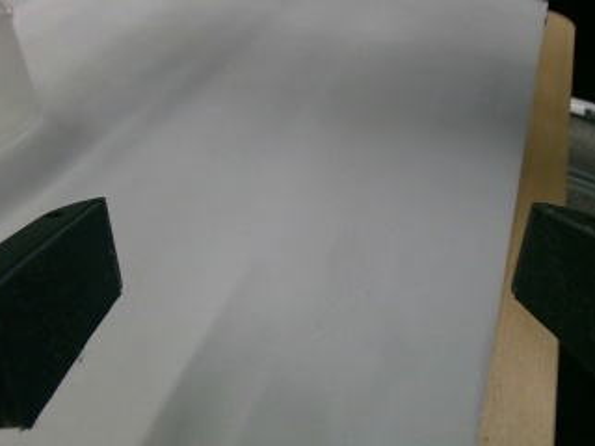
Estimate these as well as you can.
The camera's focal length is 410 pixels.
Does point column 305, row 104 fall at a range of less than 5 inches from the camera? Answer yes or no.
no
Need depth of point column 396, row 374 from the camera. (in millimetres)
140 millimetres
